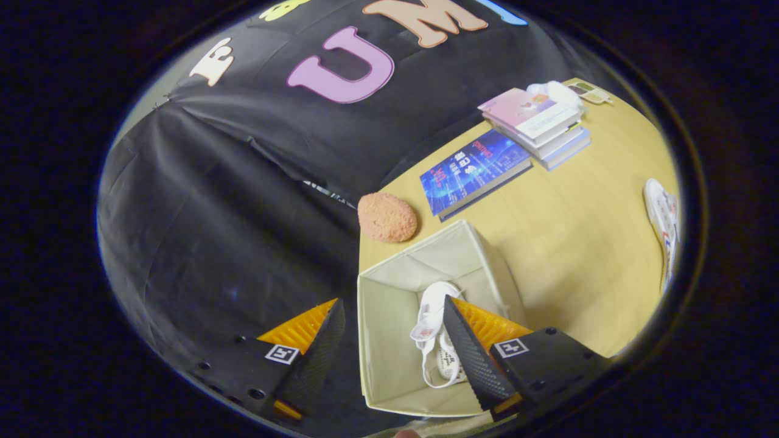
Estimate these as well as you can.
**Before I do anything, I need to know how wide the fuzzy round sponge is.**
0.165 meters

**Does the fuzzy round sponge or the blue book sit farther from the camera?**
The fuzzy round sponge

